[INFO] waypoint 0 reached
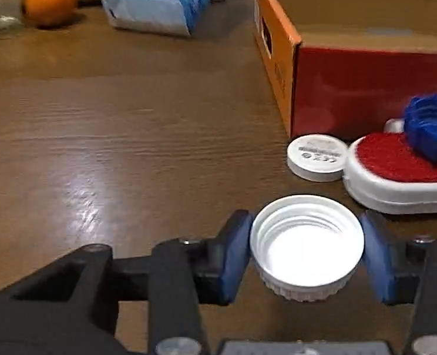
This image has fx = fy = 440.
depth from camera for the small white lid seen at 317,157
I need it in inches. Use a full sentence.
The camera is separated from the small white lid seen at 317,157 by 10.5 inches.
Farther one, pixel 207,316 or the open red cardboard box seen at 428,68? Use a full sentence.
For pixel 207,316 versus the open red cardboard box seen at 428,68, the deeper object is the open red cardboard box seen at 428,68.
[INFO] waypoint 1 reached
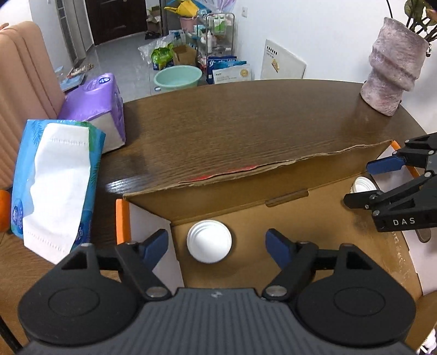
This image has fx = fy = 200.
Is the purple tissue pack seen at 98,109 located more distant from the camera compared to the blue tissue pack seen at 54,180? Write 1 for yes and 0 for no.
1
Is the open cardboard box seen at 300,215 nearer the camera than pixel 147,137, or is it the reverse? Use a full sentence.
In the depth comparison of the open cardboard box seen at 300,215 and pixel 147,137, the closer one is the open cardboard box seen at 300,215.
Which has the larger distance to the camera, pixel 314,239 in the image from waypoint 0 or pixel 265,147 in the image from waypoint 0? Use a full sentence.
Of the two, pixel 314,239 in the image from waypoint 0 and pixel 265,147 in the image from waypoint 0, the farther is pixel 265,147 in the image from waypoint 0.
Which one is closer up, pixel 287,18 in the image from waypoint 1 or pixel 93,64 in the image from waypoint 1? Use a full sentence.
Of pixel 287,18 in the image from waypoint 1 and pixel 93,64 in the image from waypoint 1, the lower depth value goes to pixel 287,18 in the image from waypoint 1.
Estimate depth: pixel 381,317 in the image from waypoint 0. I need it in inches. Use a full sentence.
By my estimate, pixel 381,317 in the image from waypoint 0 is 7.3 inches from the camera.
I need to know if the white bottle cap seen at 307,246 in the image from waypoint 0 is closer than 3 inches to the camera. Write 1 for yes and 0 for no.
0
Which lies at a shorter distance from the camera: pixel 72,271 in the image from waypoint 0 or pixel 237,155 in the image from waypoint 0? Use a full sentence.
Checking pixel 72,271 in the image from waypoint 0 against pixel 237,155 in the image from waypoint 0, the one with less depth is pixel 72,271 in the image from waypoint 0.
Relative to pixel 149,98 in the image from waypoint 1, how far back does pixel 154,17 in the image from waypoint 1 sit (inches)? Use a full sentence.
How much farther pixel 154,17 in the image from waypoint 1 is than pixel 149,98 in the image from waypoint 1 from the camera: 87.2 inches.
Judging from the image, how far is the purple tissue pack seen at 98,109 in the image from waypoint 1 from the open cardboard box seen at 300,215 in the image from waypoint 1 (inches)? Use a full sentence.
In the real scene, the purple tissue pack seen at 98,109 in the image from waypoint 1 and the open cardboard box seen at 300,215 in the image from waypoint 1 are separated by 10.9 inches, point to point.
